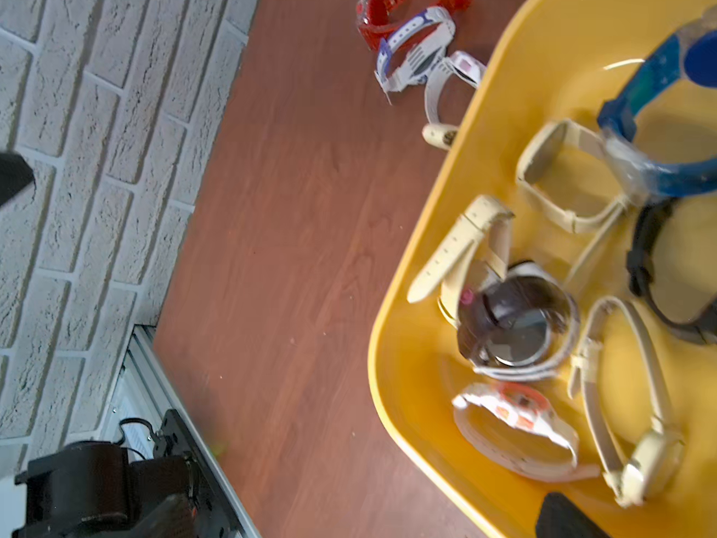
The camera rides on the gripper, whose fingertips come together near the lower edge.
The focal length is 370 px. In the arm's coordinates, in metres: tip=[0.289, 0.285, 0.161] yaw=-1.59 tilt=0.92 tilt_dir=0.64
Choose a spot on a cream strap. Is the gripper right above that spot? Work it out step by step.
Cream strap: pixel (485, 218)
Where the gripper would land: (533, 454)
Error right in the image ~ 0.003 m
Error up in the image ~ 0.108 m
Image right, in the arm's axes = (cos(yaw), sin(yaw)) = (cos(-1.59), sin(-1.59)) = (-0.019, -1.000)
Image up, in the arm's axes = (-sin(yaw), cos(yaw)) = (1.000, -0.019)
Move = error right * image right + error up * image up = 0.003 * (-0.019, -1.000) + 0.108 * (1.000, -0.019) = (0.108, -0.005) m
Goal = tip + move = (0.289, 0.285) + (0.108, -0.005) = (0.397, 0.280) m
Length of the move = sqrt(0.108**2 + (-0.005)**2) = 0.108 m
Lined up (within 0.02 m)? 0.108 >= 0.02, so no
